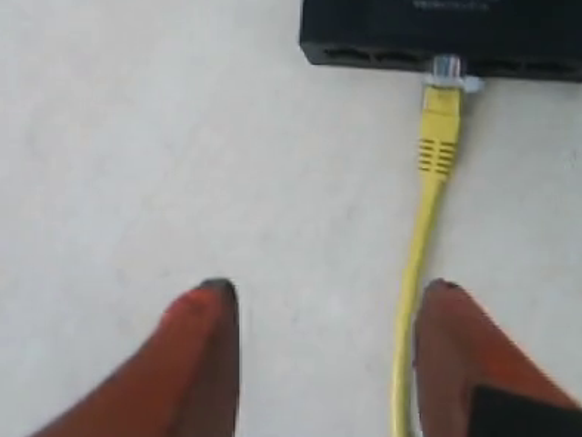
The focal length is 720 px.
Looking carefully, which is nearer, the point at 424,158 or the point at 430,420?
the point at 430,420

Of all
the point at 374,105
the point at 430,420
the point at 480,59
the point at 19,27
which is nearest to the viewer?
the point at 430,420

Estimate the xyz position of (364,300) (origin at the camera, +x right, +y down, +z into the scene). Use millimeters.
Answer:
(21, 23, 213)

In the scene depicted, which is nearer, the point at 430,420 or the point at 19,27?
the point at 430,420

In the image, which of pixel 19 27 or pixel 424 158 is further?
pixel 19 27

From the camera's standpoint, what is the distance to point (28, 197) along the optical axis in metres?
0.232

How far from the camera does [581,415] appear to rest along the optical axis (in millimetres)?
82

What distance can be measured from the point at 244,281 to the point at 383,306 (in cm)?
4.1

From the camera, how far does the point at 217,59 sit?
223 millimetres

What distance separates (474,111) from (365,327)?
0.070 m

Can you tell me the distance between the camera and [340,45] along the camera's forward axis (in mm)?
197

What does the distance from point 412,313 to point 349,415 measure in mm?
33

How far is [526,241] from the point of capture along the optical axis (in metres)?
0.206

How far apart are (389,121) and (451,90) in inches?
0.91

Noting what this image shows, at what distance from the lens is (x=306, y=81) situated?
8.59 inches

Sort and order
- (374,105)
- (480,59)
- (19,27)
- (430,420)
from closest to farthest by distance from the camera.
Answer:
(430,420), (480,59), (374,105), (19,27)

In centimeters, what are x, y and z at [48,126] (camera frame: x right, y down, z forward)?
(-7.6, -2.9, 23.2)

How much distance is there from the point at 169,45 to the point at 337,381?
0.373ft

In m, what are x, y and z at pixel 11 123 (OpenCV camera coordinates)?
(-0.089, -0.031, 0.234)

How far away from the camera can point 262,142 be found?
0.720 feet

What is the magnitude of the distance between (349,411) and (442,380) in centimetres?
11.6

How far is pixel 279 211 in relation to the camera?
0.218 m

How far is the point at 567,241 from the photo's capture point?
0.669 ft
